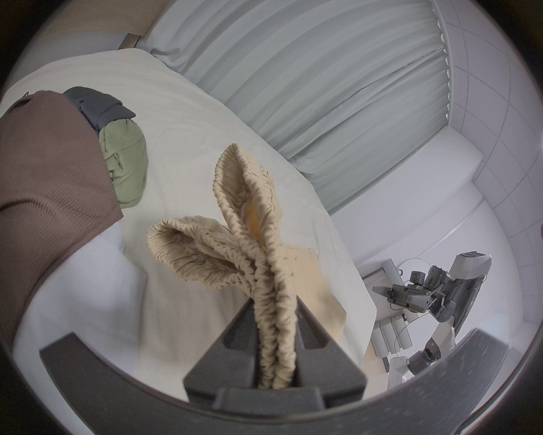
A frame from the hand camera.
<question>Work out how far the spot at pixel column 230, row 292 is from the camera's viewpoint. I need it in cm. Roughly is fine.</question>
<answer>19 cm</answer>
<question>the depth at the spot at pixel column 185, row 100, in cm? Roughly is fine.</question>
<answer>42 cm</answer>
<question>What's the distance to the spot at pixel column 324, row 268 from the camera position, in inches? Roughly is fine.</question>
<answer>19 in</answer>
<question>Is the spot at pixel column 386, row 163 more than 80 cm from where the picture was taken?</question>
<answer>yes</answer>
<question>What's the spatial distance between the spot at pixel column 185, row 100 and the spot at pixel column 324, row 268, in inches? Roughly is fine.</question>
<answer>32 in</answer>
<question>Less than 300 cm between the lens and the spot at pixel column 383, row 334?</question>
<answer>yes</answer>
